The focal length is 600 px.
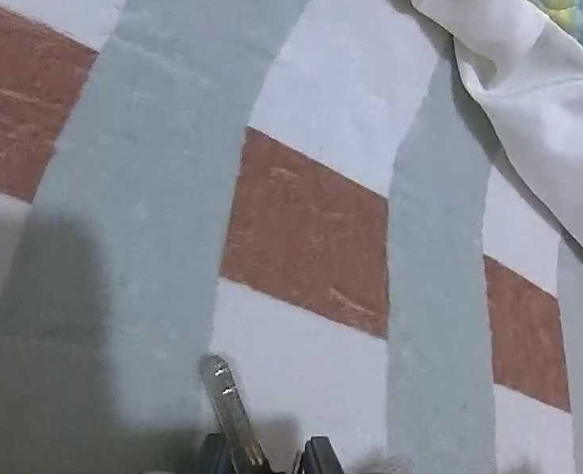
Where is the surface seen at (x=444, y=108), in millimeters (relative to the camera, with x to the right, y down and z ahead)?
(74, -63, 281)

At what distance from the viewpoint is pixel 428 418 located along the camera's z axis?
21.7cm

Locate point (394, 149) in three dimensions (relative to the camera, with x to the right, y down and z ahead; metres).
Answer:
(0.047, -0.040, 0.269)

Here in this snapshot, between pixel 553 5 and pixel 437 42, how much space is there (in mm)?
58

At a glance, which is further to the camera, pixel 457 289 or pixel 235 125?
pixel 457 289

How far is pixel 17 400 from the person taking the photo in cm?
13.8

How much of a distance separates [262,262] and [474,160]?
0.15m

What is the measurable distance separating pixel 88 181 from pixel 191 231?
0.123 feet

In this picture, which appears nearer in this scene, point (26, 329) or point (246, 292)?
point (26, 329)

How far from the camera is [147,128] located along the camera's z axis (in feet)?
0.66

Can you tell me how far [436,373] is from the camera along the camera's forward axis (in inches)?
9.09

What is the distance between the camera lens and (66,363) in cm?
15.1

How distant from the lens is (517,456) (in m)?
0.24

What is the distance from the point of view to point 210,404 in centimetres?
16.9

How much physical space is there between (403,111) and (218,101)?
0.297 feet

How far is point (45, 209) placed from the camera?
168mm

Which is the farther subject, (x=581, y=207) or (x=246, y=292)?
(x=581, y=207)

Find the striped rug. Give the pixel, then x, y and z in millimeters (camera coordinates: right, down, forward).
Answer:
[175,140], at (-41, -35, 207)

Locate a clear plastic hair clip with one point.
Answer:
(228, 416)
